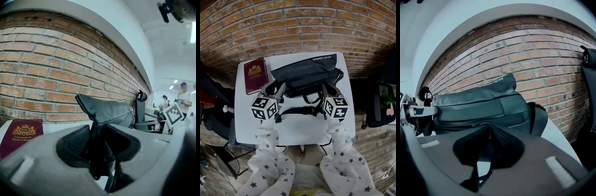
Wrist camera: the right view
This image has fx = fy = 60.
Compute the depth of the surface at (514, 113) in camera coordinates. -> 112 mm
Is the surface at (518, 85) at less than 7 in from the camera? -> no
